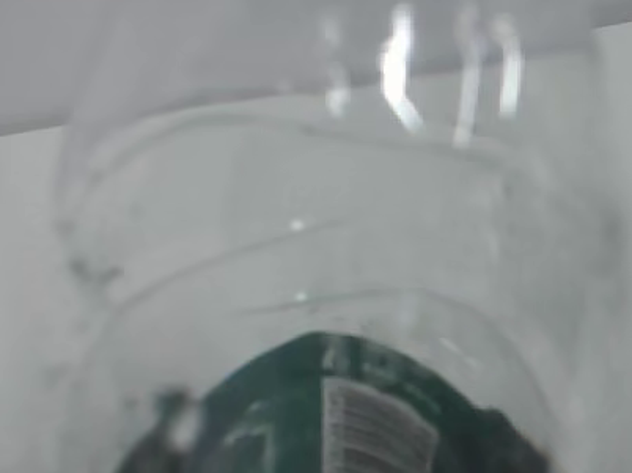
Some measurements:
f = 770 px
How far would I have to move to get from the spot at <5, 212> to the spot at <117, 87> in a straight line? [millimetres]
=> 76 millimeters
How far off is the spot at <615, 58> from whoever took this picture? [millimetres]
=> 380 millimeters
distance from the spot at <472, 120> to the spot at <447, 161>? [millimetres]
=> 36 millimeters
The spot at <447, 161> further away than the spot at <591, 260>? Yes or no?
=> Yes
Any idea how far the spot at <472, 252> is from the spot at <615, 58>? [millimetres]
=> 176 millimeters
At what distance from the camera does the spot at <5, 212> appear? [millimetres]
=> 264 millimeters
